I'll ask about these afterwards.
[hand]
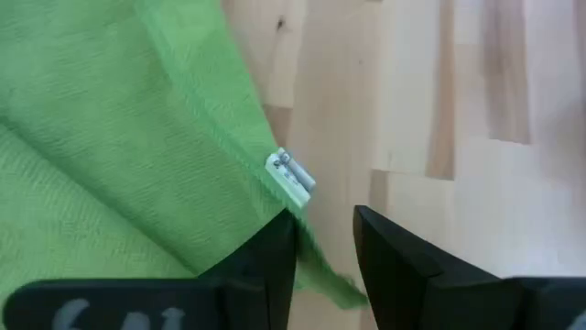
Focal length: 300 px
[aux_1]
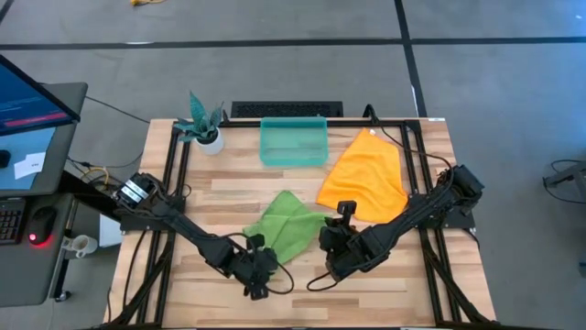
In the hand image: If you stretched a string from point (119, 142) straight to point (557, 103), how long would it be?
23.1 centimeters
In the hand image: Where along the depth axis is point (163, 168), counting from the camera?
13.6 centimeters
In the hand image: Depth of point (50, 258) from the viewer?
12.3 centimeters
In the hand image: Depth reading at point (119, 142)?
13.5 centimeters
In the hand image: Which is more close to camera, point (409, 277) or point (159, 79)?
Point (409, 277)
